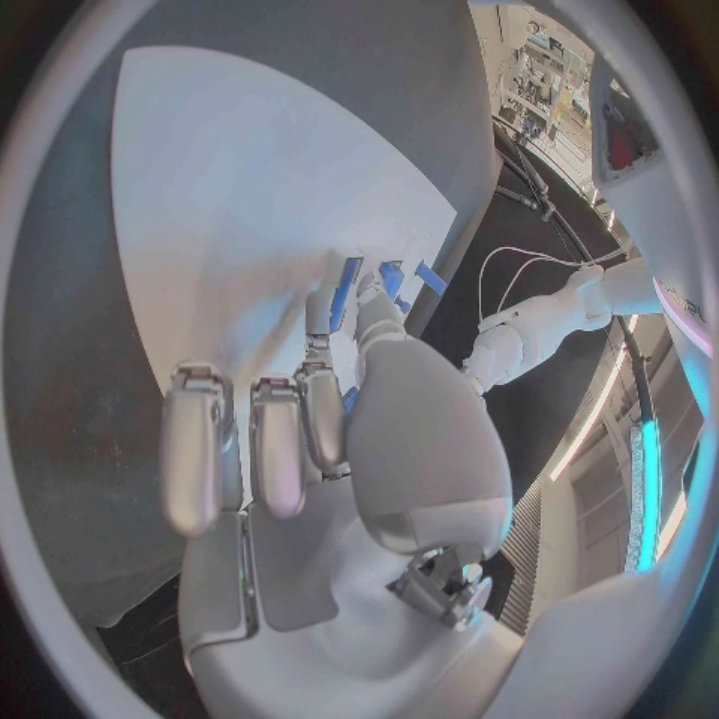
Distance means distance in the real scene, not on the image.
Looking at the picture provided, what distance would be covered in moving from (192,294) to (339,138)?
0.09m

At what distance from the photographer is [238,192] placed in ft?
0.20

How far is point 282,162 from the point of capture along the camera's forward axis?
0.07 m

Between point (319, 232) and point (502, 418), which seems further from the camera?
point (502, 418)

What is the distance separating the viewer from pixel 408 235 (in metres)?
0.19

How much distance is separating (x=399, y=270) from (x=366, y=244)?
33mm

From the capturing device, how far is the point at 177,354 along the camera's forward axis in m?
0.07

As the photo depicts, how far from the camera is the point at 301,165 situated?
73 millimetres

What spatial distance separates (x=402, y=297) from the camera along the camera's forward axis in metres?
0.28

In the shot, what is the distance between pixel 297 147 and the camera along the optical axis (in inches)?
2.61

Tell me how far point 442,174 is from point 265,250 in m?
0.21

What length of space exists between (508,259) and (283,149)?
0.78 metres

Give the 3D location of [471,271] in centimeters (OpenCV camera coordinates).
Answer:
(43.6, -25.5, 63.9)

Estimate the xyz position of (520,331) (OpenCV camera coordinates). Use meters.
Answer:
(0.335, -0.043, 0.318)

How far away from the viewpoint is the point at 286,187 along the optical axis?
2.95 inches

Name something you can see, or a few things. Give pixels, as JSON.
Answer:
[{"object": "thin blue bar", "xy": [343, 298]}]

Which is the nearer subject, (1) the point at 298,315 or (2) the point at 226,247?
(2) the point at 226,247

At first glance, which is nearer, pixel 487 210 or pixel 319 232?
pixel 319 232
